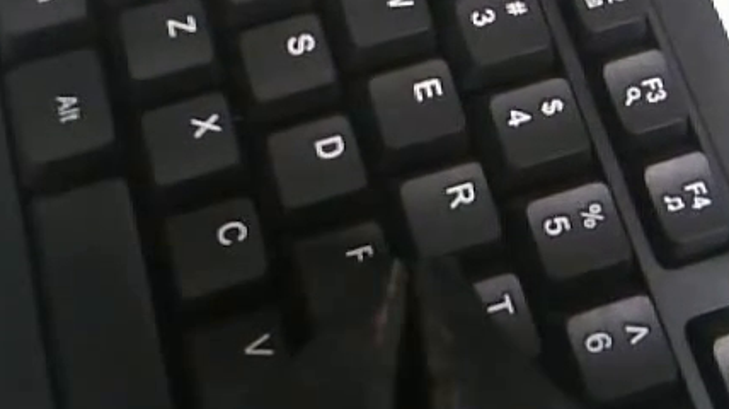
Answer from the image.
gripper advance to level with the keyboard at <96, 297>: 1.7 cm
